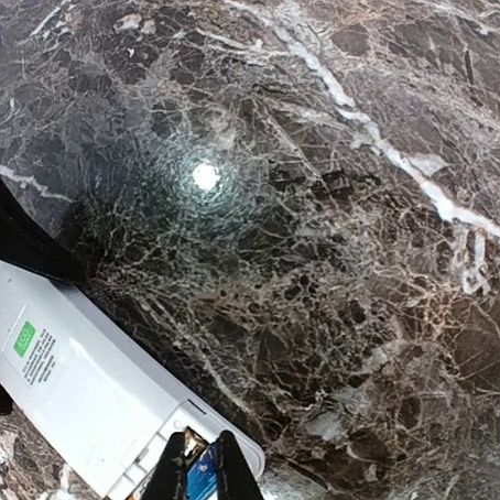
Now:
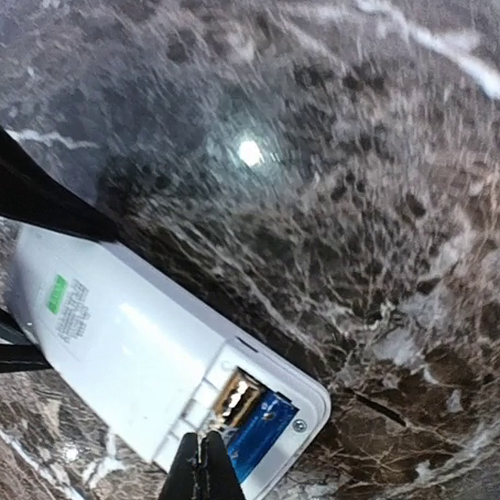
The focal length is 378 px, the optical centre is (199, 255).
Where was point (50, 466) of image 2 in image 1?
[1, 490]
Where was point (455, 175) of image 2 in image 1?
[397, 288]
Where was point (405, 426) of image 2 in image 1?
[327, 489]
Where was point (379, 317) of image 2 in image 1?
[313, 401]
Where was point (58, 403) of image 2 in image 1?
[15, 436]
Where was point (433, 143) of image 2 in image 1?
[382, 257]
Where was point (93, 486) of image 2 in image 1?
out of view
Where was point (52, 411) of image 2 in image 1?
[7, 441]
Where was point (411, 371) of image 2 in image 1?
[336, 446]
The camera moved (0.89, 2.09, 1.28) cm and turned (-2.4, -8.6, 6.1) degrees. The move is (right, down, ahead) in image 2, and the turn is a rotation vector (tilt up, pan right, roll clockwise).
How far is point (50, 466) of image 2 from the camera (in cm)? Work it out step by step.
Match in image 1: (1, 490)
Lens distortion: too large to triangulate
Depth ≈ 16.3 cm
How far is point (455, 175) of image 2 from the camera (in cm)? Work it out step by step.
Match in image 1: (397, 288)
Lens distortion: too large to triangulate
Depth ≈ 8.7 cm
